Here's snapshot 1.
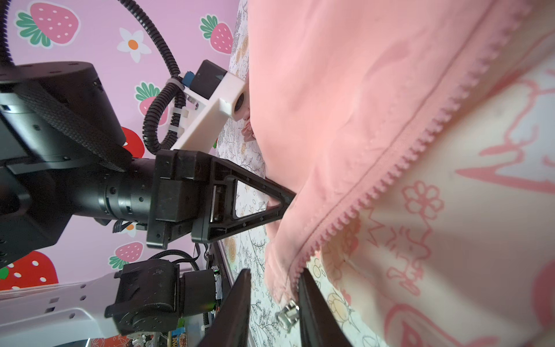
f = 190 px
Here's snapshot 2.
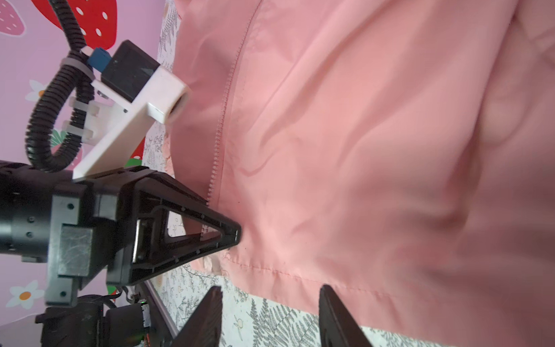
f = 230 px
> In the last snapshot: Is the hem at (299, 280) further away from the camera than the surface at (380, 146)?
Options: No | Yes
Yes
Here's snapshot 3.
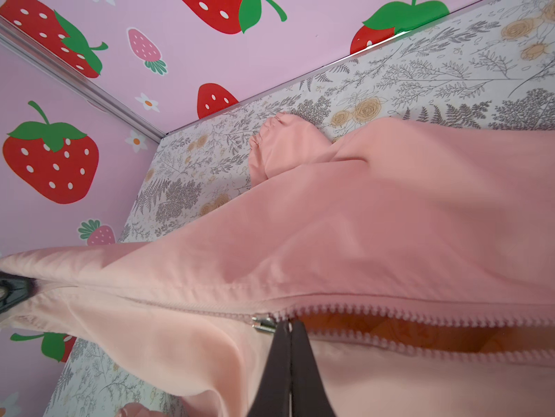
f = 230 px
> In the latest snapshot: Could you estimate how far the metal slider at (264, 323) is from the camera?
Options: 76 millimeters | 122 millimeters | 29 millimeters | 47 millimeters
122 millimeters
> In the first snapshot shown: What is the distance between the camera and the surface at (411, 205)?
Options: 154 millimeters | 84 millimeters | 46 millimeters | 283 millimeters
84 millimeters
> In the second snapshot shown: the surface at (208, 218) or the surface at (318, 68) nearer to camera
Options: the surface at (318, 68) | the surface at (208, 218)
the surface at (318, 68)
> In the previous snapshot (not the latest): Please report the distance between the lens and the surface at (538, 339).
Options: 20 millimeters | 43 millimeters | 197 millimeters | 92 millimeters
92 millimeters
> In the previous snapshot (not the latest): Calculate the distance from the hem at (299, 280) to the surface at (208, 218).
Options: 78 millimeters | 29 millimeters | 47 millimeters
78 millimeters
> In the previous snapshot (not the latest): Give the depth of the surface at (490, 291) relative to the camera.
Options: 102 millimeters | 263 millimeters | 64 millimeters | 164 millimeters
102 millimeters
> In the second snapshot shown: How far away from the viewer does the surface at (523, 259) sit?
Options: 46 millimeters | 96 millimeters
96 millimeters
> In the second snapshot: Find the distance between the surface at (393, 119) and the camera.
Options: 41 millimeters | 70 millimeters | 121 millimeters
121 millimeters
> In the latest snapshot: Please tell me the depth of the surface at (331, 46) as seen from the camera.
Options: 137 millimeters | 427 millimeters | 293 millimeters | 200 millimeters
427 millimeters
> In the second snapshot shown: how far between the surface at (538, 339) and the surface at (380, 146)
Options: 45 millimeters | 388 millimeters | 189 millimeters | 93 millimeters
93 millimeters
